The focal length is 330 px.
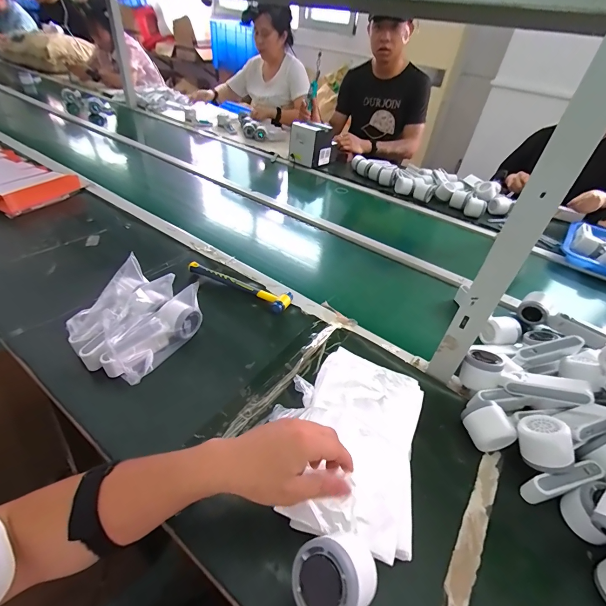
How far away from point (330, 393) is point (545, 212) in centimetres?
33.9

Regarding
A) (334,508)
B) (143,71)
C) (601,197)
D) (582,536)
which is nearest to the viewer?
(334,508)

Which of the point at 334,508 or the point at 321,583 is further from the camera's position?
the point at 334,508

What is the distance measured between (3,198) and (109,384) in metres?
0.687

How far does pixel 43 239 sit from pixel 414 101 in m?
1.507

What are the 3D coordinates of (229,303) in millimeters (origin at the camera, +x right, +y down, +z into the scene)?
(-152, 1, 676)

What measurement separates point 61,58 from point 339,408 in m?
2.679

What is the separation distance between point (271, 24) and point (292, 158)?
2.570 feet

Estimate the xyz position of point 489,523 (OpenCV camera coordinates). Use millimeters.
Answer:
(234, 277, 411)

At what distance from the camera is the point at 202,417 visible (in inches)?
19.09

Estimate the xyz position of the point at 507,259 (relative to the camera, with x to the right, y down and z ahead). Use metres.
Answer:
(0.255, -0.054, 0.408)

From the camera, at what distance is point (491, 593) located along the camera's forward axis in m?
0.361

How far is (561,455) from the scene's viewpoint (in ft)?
1.359

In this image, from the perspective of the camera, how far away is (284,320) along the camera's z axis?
2.131ft

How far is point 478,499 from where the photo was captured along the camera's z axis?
1.411 ft

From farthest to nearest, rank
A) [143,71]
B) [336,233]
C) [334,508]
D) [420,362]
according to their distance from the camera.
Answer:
[143,71]
[336,233]
[420,362]
[334,508]

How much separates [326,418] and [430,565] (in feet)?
0.645

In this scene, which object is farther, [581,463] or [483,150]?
[483,150]

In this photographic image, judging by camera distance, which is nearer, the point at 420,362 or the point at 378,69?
the point at 420,362

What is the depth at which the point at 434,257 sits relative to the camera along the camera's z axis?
2147mm

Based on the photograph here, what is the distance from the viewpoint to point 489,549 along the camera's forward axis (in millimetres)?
392

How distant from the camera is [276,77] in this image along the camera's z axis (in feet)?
5.694

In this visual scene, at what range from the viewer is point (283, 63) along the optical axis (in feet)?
5.608
